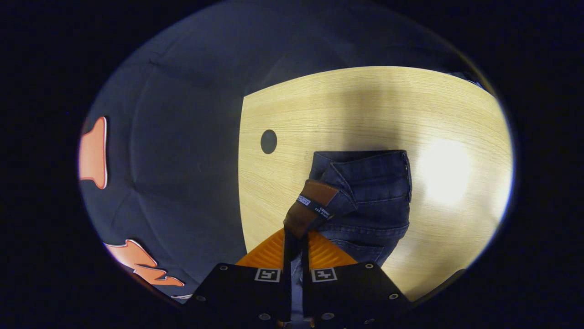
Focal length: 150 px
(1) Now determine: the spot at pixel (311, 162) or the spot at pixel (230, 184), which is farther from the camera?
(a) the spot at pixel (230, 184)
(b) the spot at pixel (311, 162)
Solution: (a) the spot at pixel (230, 184)
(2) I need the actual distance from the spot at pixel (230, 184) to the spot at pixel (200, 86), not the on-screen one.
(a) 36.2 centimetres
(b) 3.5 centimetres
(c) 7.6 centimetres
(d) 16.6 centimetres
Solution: (a) 36.2 centimetres
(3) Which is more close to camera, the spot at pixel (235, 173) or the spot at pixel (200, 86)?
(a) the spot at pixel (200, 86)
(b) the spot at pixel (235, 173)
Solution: (a) the spot at pixel (200, 86)
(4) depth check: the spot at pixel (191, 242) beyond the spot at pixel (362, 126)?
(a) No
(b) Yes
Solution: (b) Yes
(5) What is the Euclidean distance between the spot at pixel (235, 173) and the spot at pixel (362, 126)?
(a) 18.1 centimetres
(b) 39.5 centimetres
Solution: (b) 39.5 centimetres
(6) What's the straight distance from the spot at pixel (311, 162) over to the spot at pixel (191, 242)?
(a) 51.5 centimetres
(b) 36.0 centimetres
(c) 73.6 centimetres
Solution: (a) 51.5 centimetres
